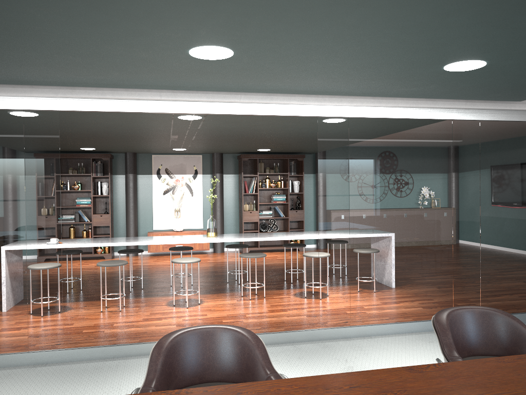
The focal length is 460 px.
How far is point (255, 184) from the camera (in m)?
9.312
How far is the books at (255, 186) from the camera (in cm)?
934.1
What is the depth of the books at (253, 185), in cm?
933.8
